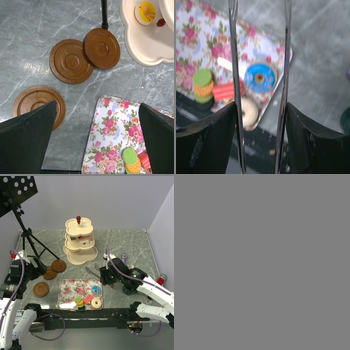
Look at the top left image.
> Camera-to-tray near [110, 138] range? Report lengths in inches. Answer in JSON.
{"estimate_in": 15.4}
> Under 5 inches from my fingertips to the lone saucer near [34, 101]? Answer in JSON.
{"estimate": false}
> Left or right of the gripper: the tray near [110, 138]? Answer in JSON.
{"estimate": "right"}
